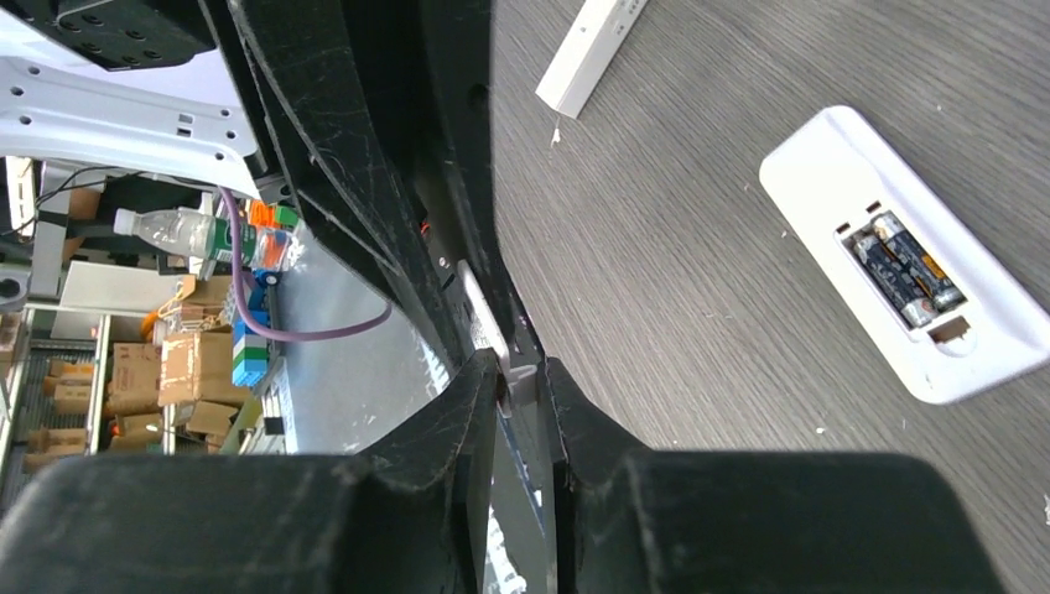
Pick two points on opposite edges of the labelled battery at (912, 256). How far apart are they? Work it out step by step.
True size ≈ 4.4 cm
Endpoints: (879, 217), (954, 306)
Apparent size = √((954 - 879)² + (306 - 217)²) = 116 px
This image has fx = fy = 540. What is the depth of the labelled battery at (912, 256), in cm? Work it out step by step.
Depth = focal length · true size / apparent size = 540 · 4.4 / 116 = 20.5 cm
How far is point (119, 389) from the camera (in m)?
3.503
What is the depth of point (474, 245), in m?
0.164
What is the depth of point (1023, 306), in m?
0.183
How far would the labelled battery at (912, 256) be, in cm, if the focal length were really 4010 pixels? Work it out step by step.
Depth = focal length · true size / apparent size = 4010 · 4.4 / 116 = 152.1 cm
